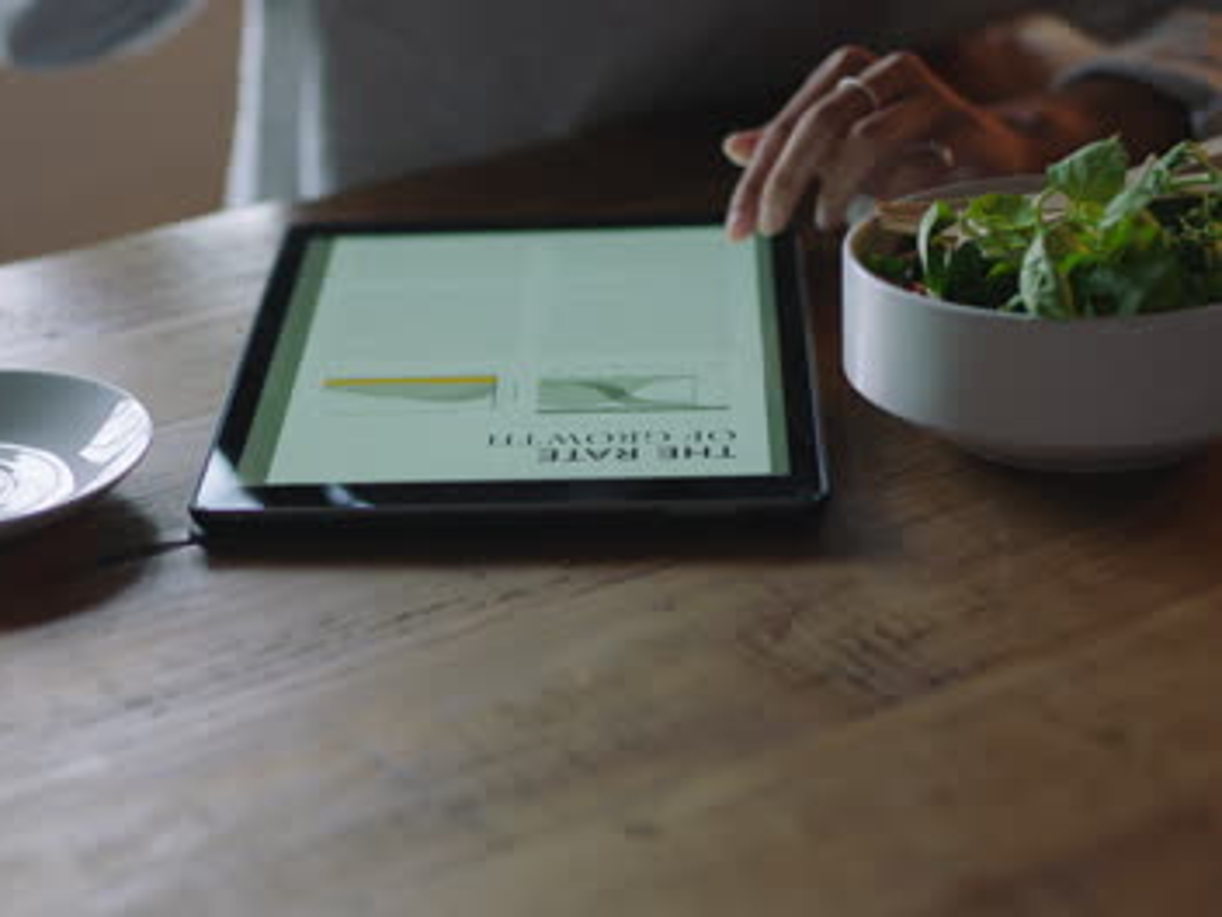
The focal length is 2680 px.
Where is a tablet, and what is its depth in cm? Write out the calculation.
Pixel: (519, 380)
Edge pixels: (234, 394), (810, 366)
Size in the image = √((810 − 234)² + (394 − 366)²) = 577 px
Actual size ≈ 19.4 cm
Distance from the camera = focal length × actual size ÷ size in the image = 2680 × 19.4 ÷ 577 = 90.1 cm
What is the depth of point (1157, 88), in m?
1.095
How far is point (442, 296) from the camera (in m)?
0.975
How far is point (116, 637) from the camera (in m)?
0.792
